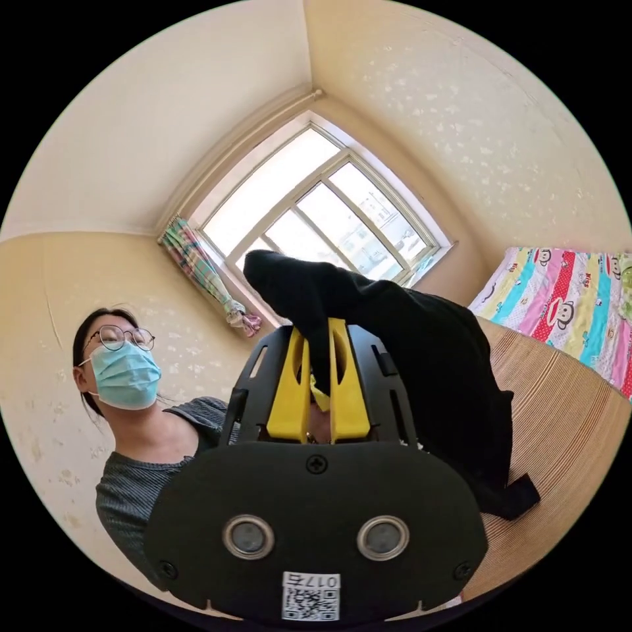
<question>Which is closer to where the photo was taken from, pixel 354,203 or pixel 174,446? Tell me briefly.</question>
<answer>Pixel 174,446, by the look of it.</answer>
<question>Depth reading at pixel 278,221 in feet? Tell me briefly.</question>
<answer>5.0 ft, roughly.</answer>
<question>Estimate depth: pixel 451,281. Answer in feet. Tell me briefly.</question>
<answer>Pixel 451,281 sits about 4.3 ft away.</answer>
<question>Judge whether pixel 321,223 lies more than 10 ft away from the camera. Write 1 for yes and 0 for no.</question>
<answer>0</answer>
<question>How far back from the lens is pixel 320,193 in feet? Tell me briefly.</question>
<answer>It's roughly 4.7 ft from the lens.</answer>
